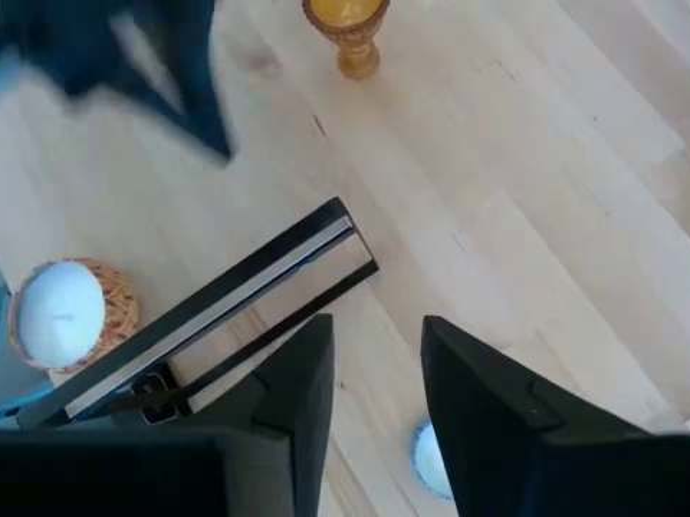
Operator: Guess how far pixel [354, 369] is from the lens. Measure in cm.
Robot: 39.2
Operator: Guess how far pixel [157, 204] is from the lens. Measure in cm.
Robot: 27.9
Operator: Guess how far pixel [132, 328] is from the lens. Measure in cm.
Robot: 25.5
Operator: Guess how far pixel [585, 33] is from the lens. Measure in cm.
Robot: 41.1
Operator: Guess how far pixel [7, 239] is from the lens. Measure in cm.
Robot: 29.0
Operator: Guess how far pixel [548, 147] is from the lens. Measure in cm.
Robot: 39.9
